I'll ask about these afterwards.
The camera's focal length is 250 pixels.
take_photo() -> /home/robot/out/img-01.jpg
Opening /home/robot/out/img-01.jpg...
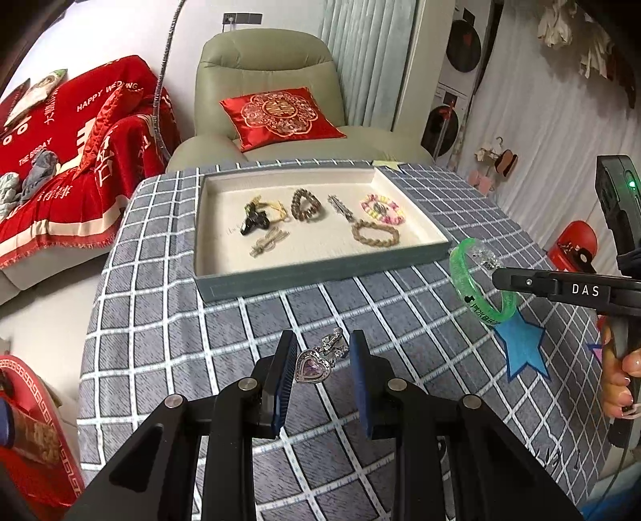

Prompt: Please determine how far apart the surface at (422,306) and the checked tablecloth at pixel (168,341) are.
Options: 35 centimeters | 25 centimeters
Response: 25 centimeters

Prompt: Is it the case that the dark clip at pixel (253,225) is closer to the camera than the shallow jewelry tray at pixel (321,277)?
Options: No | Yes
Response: No

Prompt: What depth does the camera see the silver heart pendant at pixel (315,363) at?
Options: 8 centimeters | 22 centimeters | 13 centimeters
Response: 13 centimeters

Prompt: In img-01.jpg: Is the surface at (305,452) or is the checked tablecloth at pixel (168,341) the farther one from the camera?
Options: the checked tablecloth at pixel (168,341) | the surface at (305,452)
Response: the checked tablecloth at pixel (168,341)

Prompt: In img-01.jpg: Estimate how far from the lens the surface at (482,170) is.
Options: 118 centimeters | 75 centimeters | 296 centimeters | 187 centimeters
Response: 187 centimeters

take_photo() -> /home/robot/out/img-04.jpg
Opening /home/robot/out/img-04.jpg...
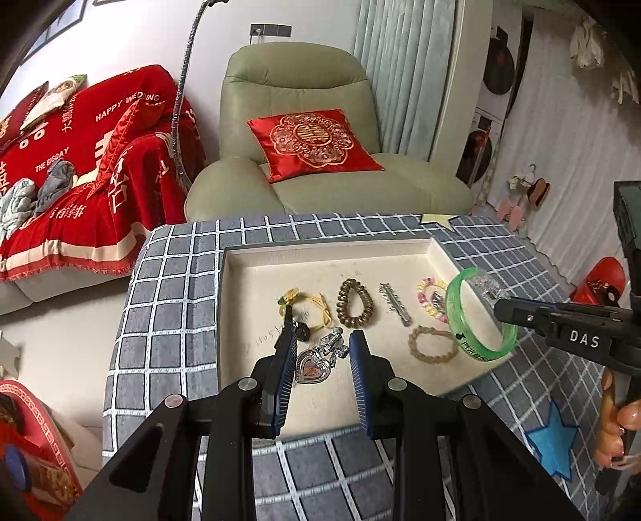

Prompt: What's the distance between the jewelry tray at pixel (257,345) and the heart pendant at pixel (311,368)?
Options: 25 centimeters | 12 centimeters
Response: 12 centimeters

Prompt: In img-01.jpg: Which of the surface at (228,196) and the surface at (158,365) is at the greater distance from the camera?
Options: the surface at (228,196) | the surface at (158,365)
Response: the surface at (228,196)

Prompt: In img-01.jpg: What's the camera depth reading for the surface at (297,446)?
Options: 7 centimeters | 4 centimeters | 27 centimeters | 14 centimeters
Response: 14 centimeters

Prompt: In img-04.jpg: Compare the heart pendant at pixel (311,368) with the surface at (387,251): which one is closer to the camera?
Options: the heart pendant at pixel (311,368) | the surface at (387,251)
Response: the heart pendant at pixel (311,368)

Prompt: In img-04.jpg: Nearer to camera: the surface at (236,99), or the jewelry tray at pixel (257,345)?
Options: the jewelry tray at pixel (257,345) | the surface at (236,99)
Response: the jewelry tray at pixel (257,345)

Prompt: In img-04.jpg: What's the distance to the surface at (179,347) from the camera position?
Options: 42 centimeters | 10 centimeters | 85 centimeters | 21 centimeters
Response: 21 centimeters

